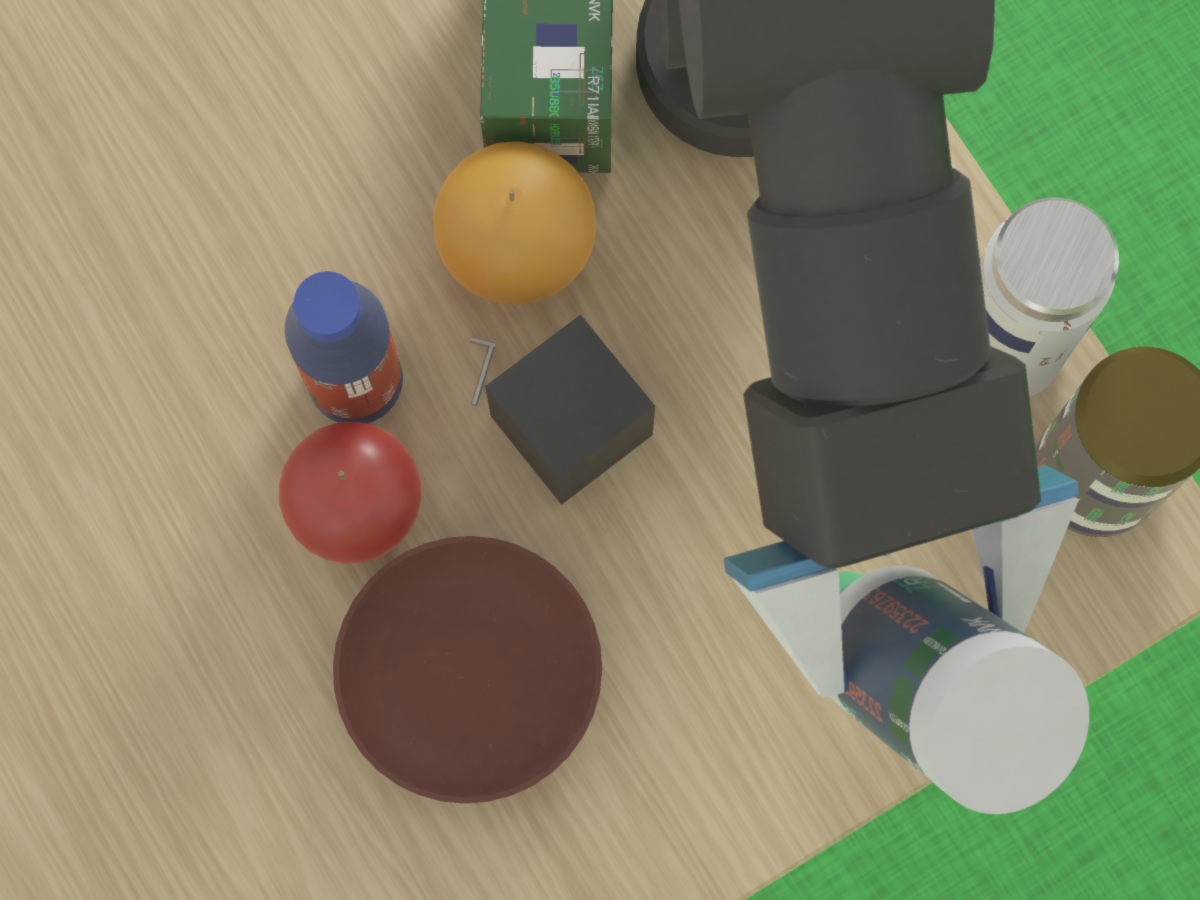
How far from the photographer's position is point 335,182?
1.243 metres

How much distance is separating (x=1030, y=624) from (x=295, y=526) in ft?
1.197

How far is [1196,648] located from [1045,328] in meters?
0.941

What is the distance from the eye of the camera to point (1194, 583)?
1193 mm

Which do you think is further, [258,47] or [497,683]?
[258,47]

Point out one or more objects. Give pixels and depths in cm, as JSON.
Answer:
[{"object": "can", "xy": [1127, 438], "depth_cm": 108.5}, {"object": "block", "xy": [571, 409], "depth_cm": 115.3}]

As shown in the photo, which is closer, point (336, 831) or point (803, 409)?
point (803, 409)

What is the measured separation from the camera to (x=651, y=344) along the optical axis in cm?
122.2

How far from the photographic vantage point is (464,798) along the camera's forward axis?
3.734 ft

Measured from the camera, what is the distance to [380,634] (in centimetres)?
117.6

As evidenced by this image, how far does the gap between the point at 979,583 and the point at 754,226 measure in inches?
18.27

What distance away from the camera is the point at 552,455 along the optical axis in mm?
1148

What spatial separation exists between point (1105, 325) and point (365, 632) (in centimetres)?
102.7

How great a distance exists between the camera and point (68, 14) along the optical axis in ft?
4.149

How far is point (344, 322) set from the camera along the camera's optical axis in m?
1.087

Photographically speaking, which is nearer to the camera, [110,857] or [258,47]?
[110,857]

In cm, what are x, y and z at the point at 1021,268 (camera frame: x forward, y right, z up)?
(107.4, 18.9, 8.1)

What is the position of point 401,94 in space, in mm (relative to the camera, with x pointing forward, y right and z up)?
(1254, -104, 186)
